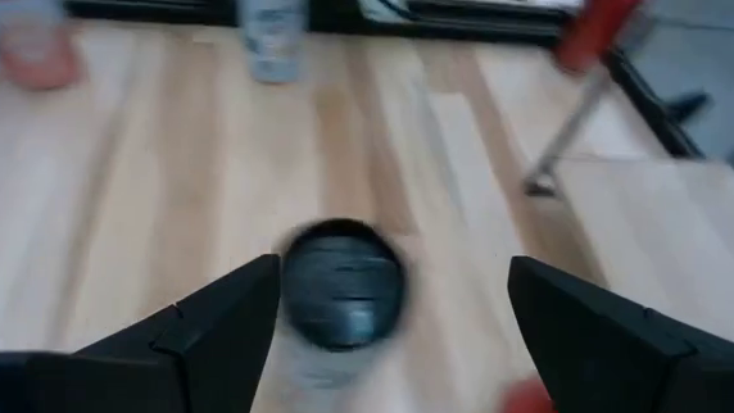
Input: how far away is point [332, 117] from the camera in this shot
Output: 16.7 inches
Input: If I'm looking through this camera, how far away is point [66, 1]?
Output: 17.0 inches
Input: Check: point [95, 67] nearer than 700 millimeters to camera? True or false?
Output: True
